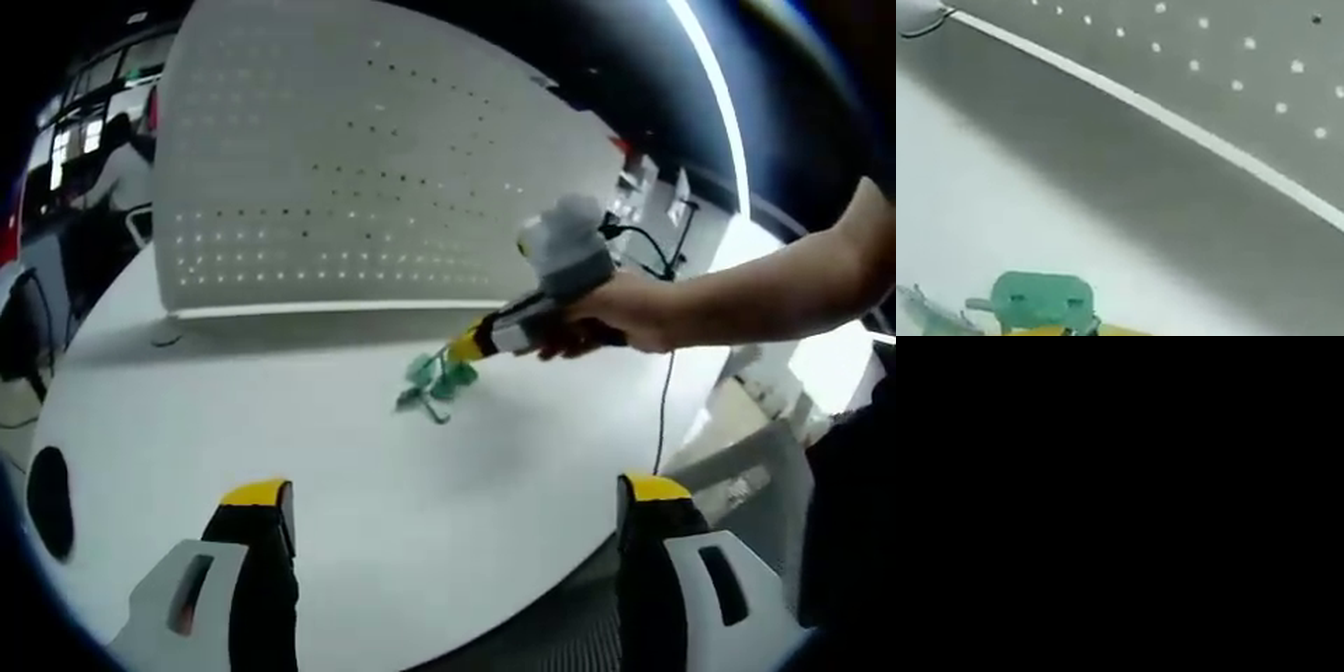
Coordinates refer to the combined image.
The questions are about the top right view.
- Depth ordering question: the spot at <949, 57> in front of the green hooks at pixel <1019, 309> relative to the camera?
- nope
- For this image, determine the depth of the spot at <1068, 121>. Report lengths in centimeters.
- I'd say 22.6 centimeters.
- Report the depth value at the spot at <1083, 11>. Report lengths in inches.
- The spot at <1083, 11> sits about 8.4 inches away.
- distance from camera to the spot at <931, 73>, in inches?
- About 10.1 inches.
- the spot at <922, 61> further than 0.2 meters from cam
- yep
